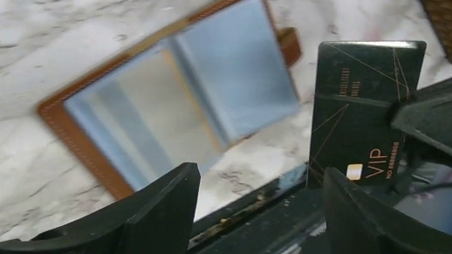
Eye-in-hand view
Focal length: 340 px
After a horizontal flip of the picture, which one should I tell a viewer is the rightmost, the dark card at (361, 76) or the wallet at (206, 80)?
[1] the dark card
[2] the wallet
2
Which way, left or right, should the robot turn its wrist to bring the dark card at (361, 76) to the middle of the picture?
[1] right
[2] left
1
